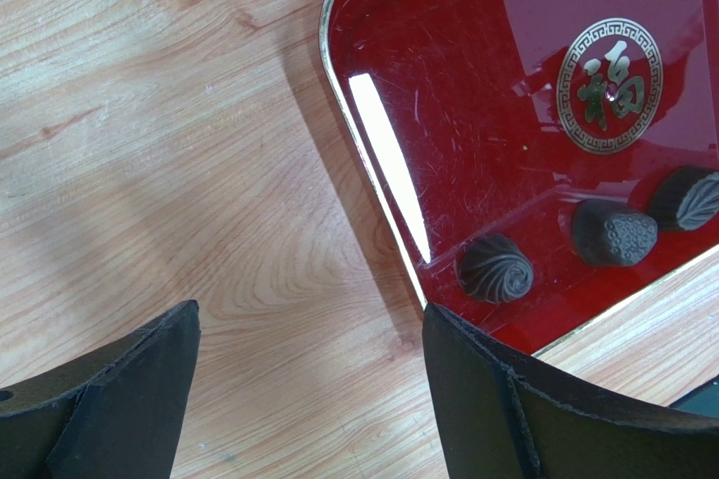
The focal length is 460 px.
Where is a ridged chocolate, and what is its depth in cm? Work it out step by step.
Pixel: (690, 196)
Endpoints: (669, 177), (711, 218)
Span in pixels = √((711 − 669)² + (218 − 177)²) = 59 px
True span ≈ 2.5 cm
Depth = focal length × true span / span in pixels = 460 × 2.5 / 59 = 19.5 cm
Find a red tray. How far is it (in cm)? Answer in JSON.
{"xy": [458, 75], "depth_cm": 17.7}
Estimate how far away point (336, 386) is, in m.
0.197
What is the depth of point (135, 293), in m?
0.168
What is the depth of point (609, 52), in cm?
19.1
